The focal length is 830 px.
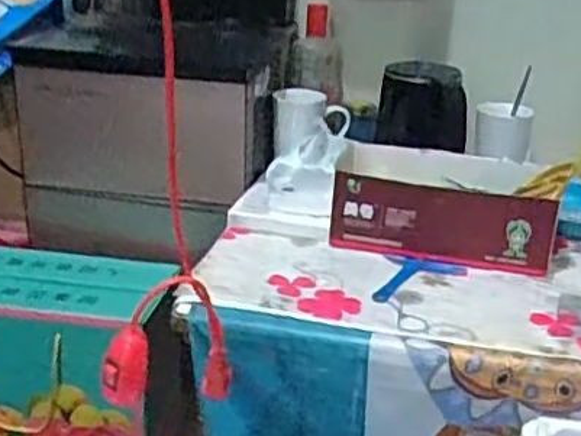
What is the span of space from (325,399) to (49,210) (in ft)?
1.71

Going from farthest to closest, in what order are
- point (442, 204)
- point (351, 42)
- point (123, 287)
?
point (351, 42) > point (123, 287) > point (442, 204)

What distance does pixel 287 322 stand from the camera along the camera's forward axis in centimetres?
81.3

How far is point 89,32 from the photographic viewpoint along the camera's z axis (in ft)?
3.72

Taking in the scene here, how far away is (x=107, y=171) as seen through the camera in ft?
3.59

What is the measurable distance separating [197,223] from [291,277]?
0.560 ft

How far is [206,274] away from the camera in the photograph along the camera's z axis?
89.6 cm

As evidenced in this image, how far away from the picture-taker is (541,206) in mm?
901

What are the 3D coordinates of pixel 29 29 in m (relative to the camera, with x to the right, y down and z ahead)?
(-0.373, -0.270, 1.193)

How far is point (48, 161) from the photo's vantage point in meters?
1.10

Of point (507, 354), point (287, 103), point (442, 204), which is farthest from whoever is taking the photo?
point (287, 103)

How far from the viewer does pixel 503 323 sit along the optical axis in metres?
0.81

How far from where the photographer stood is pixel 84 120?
1059 millimetres

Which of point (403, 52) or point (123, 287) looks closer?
point (123, 287)

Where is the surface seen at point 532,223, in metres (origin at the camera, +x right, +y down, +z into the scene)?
(0.268, 0.006, 0.912)

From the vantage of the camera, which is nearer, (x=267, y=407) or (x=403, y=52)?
(x=267, y=407)

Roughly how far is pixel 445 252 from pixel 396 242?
0.06m

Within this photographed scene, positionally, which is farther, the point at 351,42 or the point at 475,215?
the point at 351,42

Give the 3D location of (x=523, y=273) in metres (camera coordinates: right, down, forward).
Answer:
(0.264, 0.062, 0.932)

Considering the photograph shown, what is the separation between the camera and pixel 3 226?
116.0cm

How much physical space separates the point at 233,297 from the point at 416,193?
235mm

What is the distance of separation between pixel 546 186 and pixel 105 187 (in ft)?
1.85

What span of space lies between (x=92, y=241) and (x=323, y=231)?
1.190 ft
